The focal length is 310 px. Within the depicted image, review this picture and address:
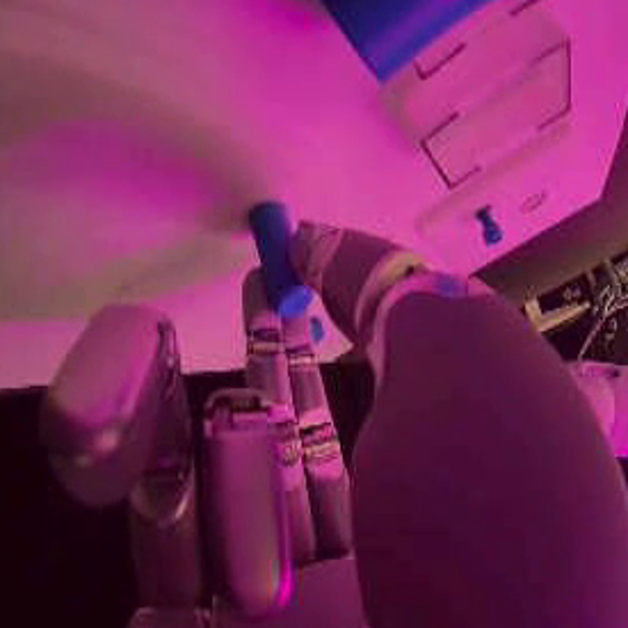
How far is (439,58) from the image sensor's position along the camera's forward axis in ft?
0.290

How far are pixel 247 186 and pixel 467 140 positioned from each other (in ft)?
0.306

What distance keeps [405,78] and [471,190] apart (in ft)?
0.304

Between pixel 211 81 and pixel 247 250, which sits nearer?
pixel 211 81

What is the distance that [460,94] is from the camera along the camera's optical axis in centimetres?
10.0

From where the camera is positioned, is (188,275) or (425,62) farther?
(188,275)

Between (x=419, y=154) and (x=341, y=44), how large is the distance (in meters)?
0.068

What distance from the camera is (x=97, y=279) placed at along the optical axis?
0.129m

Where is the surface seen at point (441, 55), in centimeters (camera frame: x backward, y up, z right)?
(-8.8, 7.3, 4.0)

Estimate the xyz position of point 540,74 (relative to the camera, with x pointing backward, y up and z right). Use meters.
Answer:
(-0.088, 0.080, 0.083)

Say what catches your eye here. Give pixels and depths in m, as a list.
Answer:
- peg (268, 240): 0.122 m
- board (126, 103): 0.081 m

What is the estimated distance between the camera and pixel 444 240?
21.4cm

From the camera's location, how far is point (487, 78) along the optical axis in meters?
0.094

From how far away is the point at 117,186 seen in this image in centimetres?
10.1

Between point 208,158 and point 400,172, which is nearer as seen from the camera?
point 208,158

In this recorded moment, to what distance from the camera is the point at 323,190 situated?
14.7 centimetres

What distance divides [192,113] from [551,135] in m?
0.184

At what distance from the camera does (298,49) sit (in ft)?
0.289
